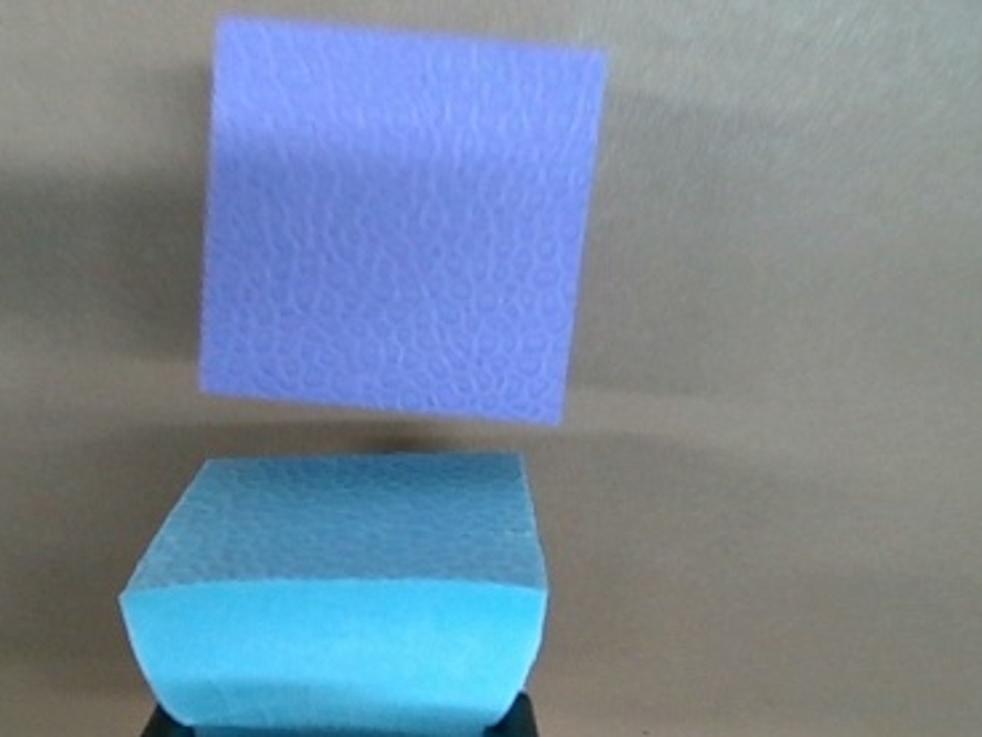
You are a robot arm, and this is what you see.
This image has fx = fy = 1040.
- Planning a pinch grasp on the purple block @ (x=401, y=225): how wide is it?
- About 5.7 centimetres.
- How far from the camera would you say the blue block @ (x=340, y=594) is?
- About 14.7 centimetres.
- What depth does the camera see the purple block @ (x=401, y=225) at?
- About 15.8 centimetres.
